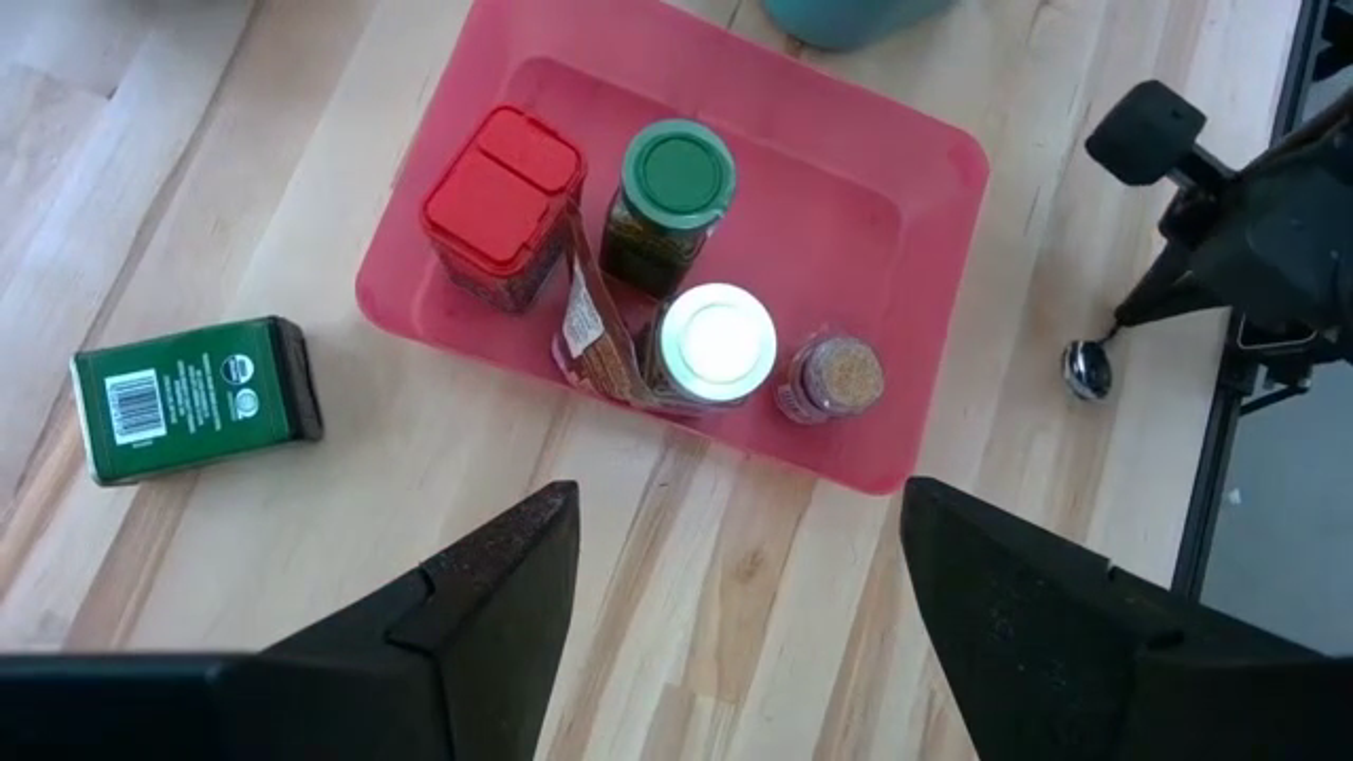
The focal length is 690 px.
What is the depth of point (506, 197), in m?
0.273
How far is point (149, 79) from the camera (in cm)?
32.9
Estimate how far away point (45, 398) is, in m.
0.307
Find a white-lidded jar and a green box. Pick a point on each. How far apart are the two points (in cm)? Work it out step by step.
White-lidded jar: at (717, 343), depth ≈ 25.5 cm
Green box: at (197, 396), depth ≈ 29.1 cm
Difference in the image plane ≈ 22.2 cm
Depth difference = 29.1 − 25.5 = 3.6 cm
Distance = √(difference in the image plane² + depth difference²) = √(22.2² + 3.6²) = 22.5 cm
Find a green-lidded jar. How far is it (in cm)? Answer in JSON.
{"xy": [677, 193], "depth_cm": 25.9}
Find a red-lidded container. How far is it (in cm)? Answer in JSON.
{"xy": [502, 195], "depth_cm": 27.2}
